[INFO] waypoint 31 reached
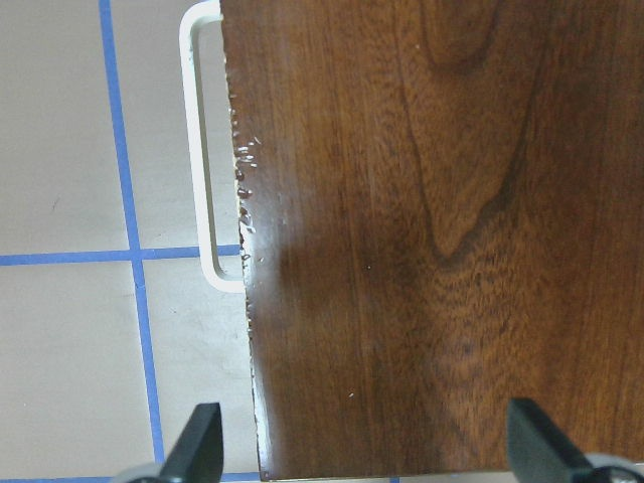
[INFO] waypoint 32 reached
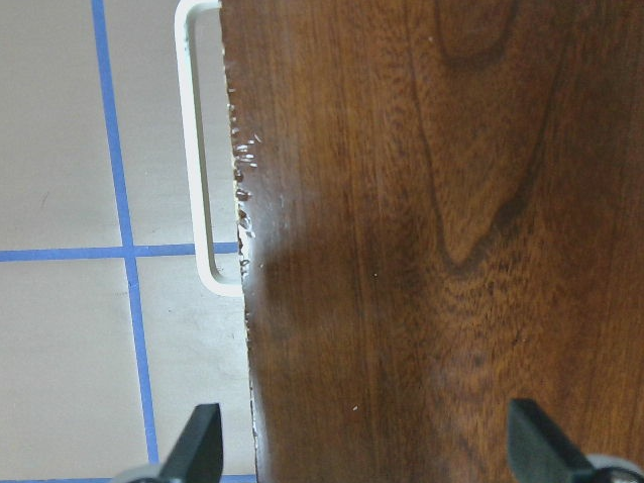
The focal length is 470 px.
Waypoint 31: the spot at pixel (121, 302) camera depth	44.5cm
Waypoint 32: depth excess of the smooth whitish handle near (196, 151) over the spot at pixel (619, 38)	6.6cm
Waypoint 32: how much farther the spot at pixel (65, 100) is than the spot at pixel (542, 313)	18.4cm
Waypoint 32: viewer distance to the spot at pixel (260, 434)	22.8cm
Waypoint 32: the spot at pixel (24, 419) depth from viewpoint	45.8cm
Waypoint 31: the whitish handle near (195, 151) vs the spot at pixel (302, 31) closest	the spot at pixel (302, 31)
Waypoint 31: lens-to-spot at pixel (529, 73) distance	20.7cm
